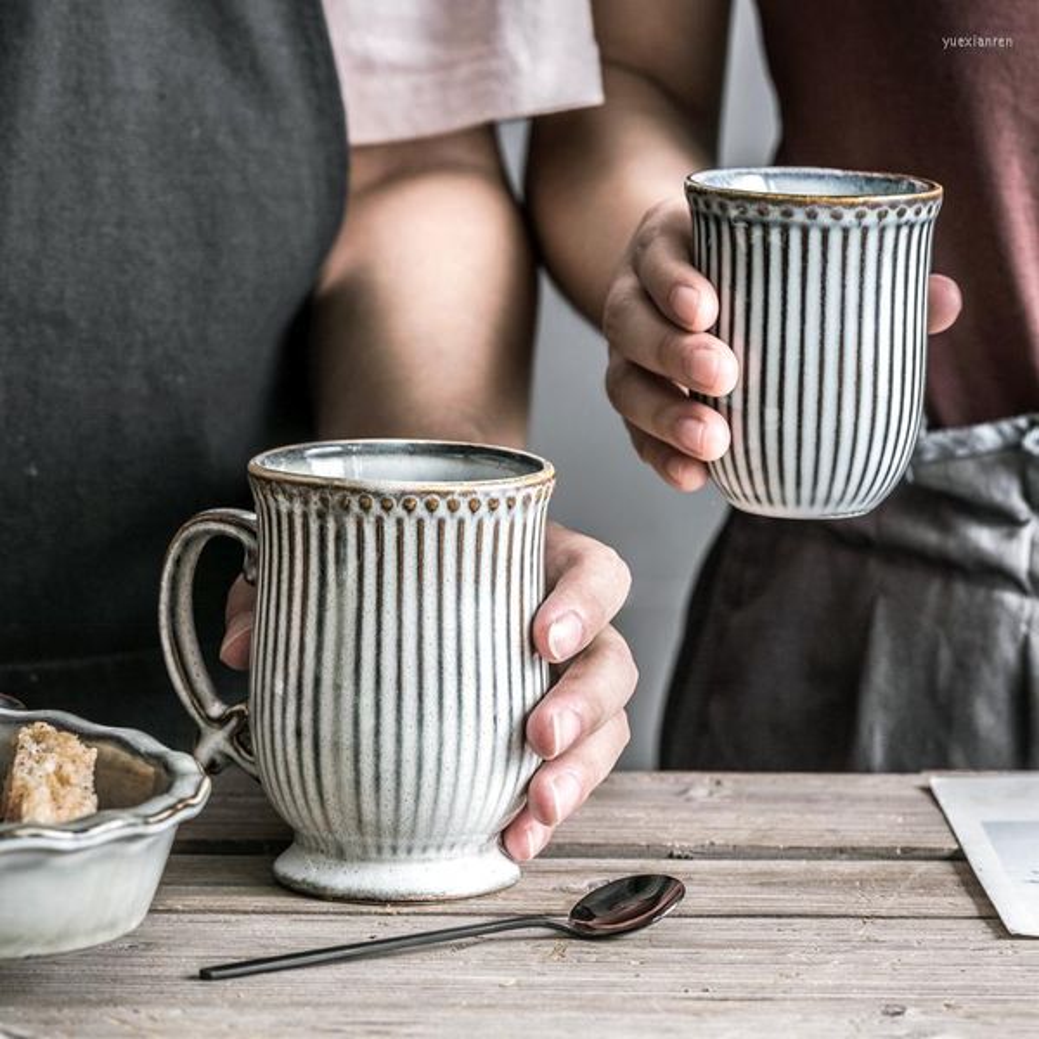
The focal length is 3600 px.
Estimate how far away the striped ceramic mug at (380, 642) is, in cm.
98.1
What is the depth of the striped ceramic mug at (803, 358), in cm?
103.5
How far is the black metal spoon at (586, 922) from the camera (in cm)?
98.5
